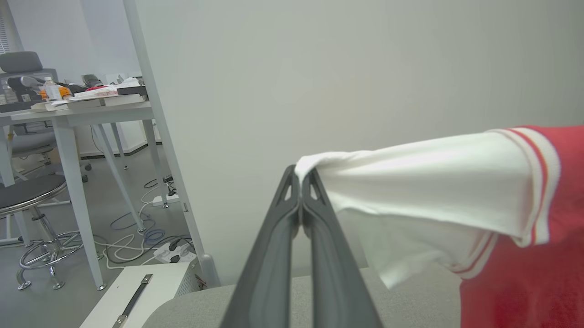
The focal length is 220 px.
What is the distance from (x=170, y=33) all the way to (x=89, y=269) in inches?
48.16

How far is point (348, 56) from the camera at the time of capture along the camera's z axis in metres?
0.514

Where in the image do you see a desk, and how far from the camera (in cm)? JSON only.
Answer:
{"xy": [83, 113], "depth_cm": 70.3}

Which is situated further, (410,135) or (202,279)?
(202,279)

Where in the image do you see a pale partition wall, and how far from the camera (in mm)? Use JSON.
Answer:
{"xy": [342, 68], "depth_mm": 526}

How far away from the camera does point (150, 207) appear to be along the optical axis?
1.541 m

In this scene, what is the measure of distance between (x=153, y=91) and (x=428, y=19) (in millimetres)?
667

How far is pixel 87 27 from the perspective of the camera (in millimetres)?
2122

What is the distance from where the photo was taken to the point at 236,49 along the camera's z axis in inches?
20.14

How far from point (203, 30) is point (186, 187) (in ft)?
1.396

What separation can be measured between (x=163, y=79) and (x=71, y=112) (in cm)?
36.7

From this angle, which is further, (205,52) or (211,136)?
(211,136)

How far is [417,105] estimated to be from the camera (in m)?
0.555

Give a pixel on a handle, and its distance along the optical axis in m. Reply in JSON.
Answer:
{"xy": [137, 292], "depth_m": 0.724}

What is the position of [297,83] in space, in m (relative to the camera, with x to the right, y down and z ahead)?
(0.016, -0.177, 0.538)

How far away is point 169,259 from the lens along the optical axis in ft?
3.393

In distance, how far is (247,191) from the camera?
655mm

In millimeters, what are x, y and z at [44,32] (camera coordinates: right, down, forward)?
(-2504, -1261, 2104)

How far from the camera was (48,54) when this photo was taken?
2.184 metres

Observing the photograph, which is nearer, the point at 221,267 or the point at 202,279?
the point at 221,267
